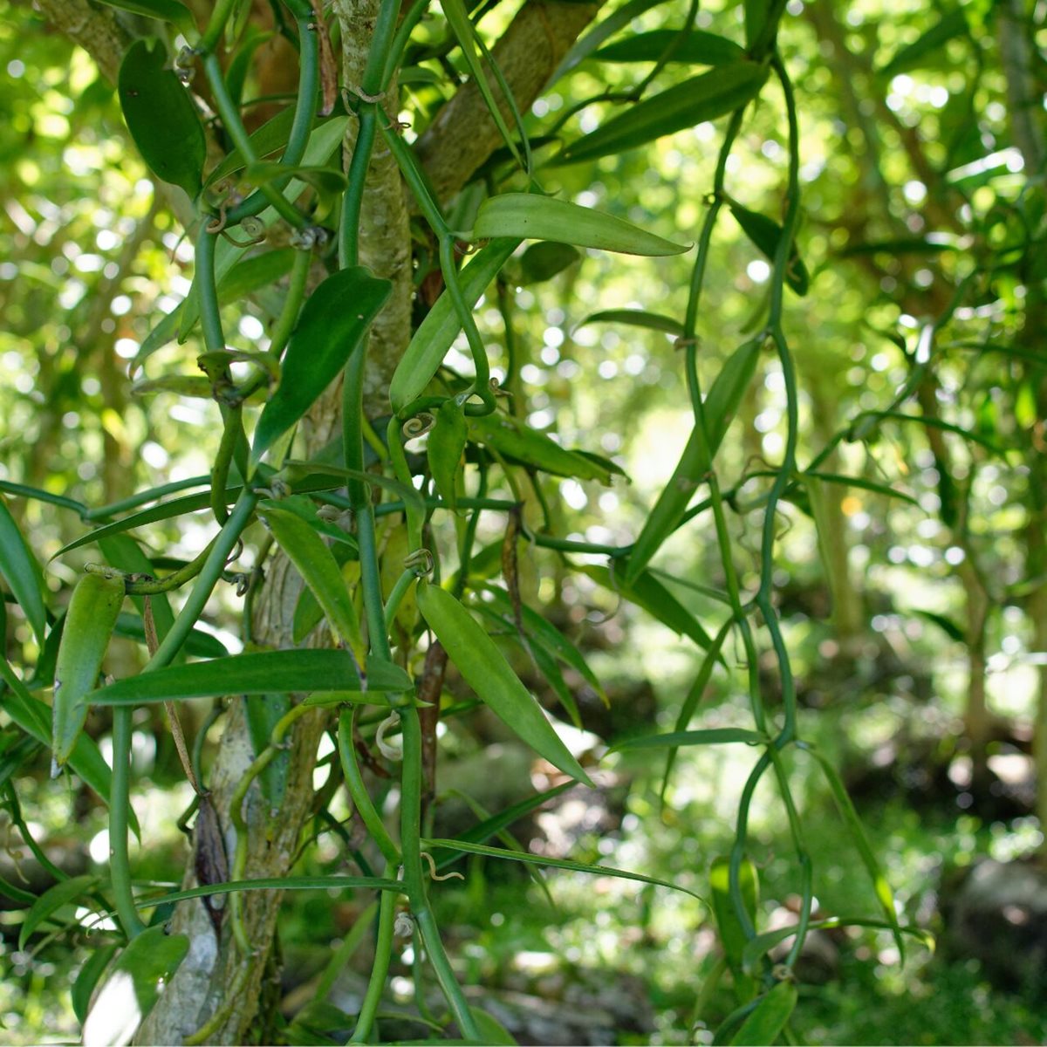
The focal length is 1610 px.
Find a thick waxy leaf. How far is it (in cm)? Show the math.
Pixel: (242, 680)
Endpoints: (88, 696), (398, 687)
Size in the image = √((398 − 88)² + (696 − 687)²) = 310 px
Real size ≈ 15.0 cm
Depth = focal length × real size / size in the image = 1610 × 15.0 / 310 = 77.9 cm
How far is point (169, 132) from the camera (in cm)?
88.9
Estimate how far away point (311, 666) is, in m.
0.801
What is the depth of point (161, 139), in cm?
88.9
